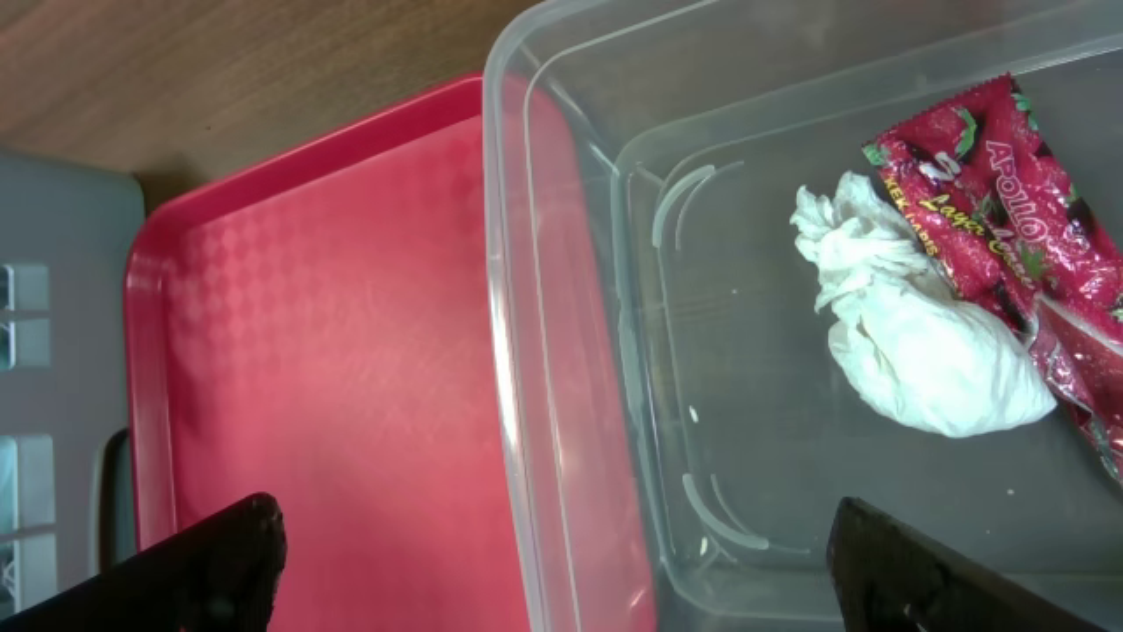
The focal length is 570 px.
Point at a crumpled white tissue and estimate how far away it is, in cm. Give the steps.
Position in the image: (922, 343)
Edge pixels: (793, 213), (999, 431)
Size in the image = sqrt((999 - 793)**2 + (431 - 213)**2) = 300 px
Physical size ~ 8.7 cm
Depth = focal length * physical size / size in the image = 570 * 8.7 / 300 = 16.5 cm
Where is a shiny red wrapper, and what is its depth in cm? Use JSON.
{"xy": [1016, 229], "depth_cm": 17.4}
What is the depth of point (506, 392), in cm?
14.3
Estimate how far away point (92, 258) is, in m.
0.33
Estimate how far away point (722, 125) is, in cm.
21.9
